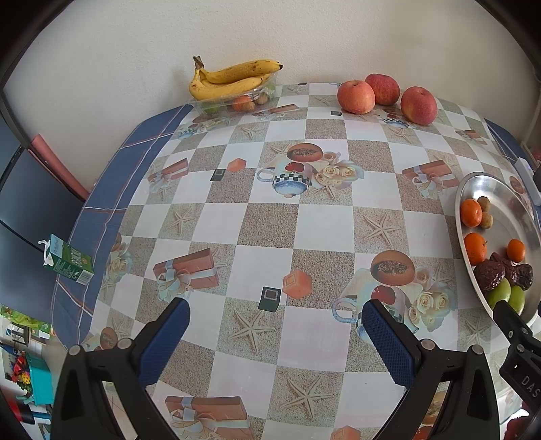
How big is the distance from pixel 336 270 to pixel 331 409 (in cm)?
14.3

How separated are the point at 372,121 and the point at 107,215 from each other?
0.548 meters

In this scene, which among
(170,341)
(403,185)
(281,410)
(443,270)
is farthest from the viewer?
(403,185)

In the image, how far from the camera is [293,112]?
0.339 meters

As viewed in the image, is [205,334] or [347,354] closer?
[347,354]

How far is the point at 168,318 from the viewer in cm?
8.2

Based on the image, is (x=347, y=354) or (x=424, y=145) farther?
(x=424, y=145)

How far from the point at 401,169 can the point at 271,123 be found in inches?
9.10

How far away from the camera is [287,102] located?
368 mm

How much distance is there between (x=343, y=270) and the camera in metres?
0.202

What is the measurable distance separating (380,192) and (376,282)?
116 mm

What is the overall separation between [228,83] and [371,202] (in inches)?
15.26

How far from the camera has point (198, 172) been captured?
1.010 feet

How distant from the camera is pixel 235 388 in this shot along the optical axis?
166 mm

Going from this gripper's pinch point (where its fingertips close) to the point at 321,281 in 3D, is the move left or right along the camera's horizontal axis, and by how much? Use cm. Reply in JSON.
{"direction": "right", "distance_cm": 4.7}

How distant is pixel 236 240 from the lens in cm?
24.0

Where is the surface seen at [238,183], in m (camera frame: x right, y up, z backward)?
(-0.050, 0.076, -0.281)

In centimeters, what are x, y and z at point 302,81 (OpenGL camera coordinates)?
(6.9, 38.5, -40.2)

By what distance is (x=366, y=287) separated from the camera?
188 millimetres

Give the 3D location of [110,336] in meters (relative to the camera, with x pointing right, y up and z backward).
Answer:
(-0.242, -0.145, -0.211)

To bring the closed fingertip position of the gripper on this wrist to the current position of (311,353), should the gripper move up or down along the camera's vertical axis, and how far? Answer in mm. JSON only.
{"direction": "down", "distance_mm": 73}

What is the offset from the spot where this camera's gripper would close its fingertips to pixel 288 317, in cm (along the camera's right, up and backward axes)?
(1.4, -4.2, -6.1)

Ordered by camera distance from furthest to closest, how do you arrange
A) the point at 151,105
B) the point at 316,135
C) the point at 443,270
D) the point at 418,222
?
the point at 151,105 > the point at 316,135 > the point at 418,222 > the point at 443,270

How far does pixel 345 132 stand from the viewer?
11.21 inches

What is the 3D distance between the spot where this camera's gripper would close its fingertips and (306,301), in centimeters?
7.6
